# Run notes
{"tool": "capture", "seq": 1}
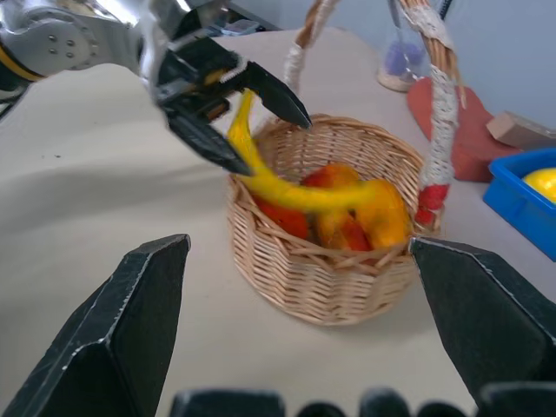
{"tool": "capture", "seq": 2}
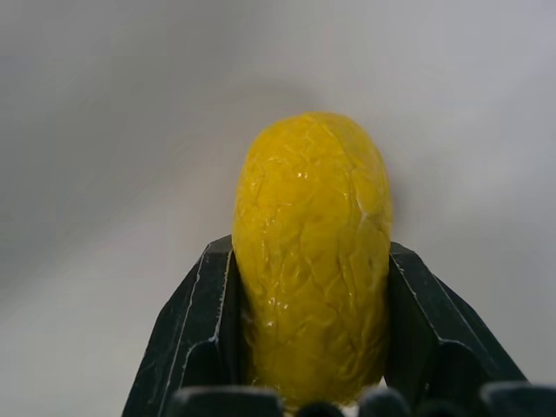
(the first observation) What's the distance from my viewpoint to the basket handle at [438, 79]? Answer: roughly 0.197 metres
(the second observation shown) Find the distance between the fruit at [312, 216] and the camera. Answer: roughly 0.065 metres
